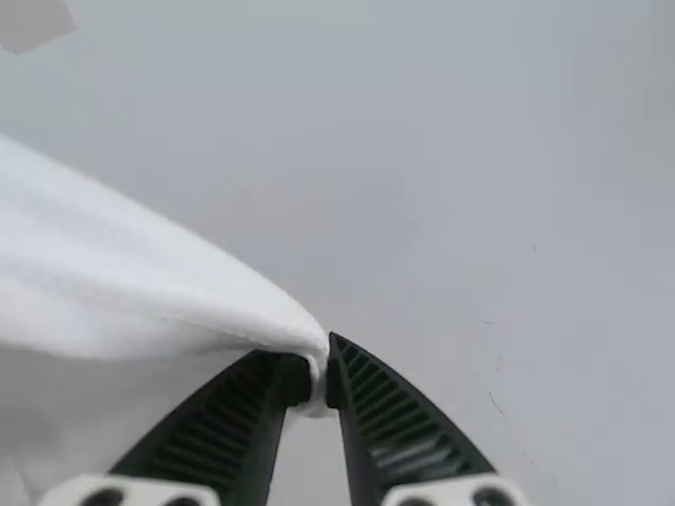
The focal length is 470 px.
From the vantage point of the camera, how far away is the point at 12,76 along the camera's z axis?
262 millimetres
